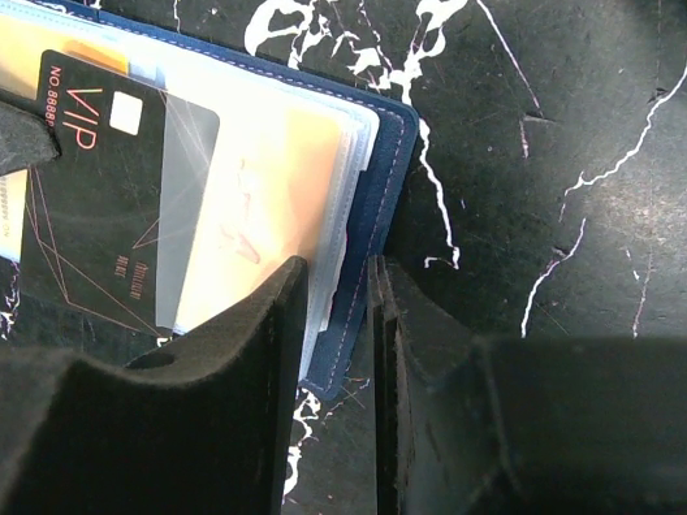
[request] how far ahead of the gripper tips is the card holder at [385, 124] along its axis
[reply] Along the gripper's pointing direction, the card holder at [385, 124] lies ahead of the fingertips by 0.9 inches.
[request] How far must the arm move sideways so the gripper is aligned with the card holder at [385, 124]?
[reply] The sideways correction needed to align the end effector with the card holder at [385, 124] is 0.6 inches right.
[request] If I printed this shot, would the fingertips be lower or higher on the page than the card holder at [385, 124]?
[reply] The fingertips are lower in the shot.
